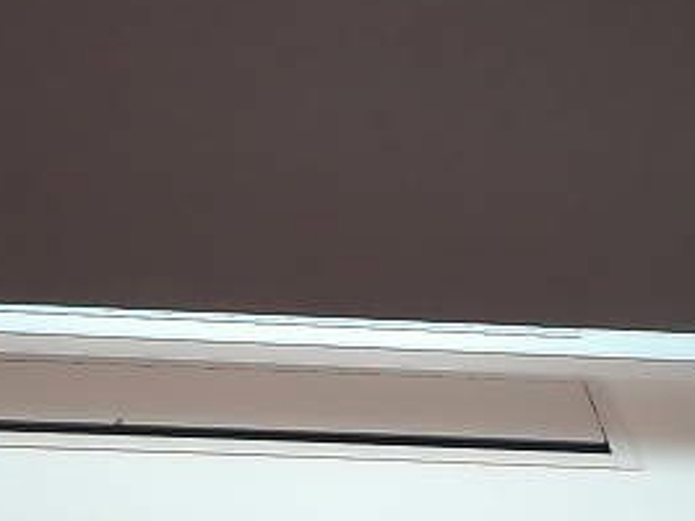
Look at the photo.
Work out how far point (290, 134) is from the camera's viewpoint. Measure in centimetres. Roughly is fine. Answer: 68 cm.
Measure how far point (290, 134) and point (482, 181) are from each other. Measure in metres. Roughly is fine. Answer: 0.11 m.
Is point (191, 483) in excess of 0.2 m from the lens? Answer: Yes.
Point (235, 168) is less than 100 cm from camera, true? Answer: Yes.
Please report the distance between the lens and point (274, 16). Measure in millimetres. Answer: 656 mm.
